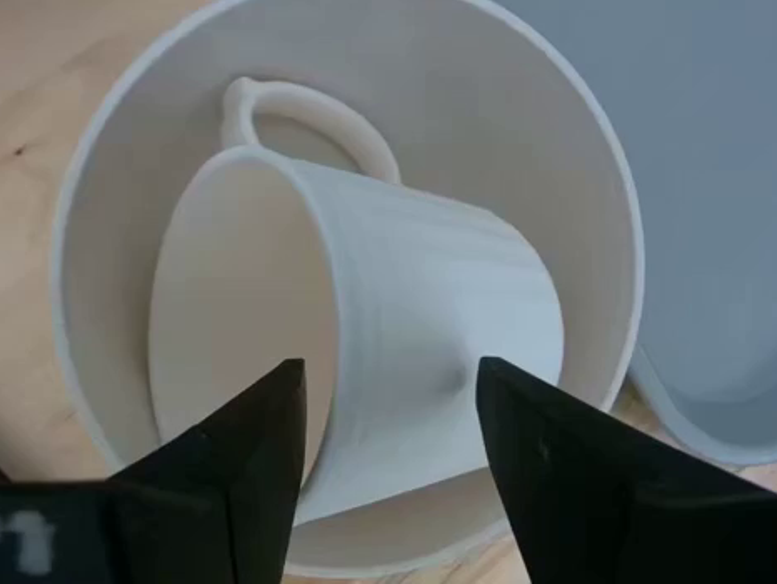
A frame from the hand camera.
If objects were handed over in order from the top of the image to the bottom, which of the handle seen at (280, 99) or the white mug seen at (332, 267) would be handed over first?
the handle
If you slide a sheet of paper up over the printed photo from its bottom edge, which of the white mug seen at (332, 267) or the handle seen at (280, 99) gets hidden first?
the white mug
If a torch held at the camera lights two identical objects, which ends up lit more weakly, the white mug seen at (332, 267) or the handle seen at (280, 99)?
the handle
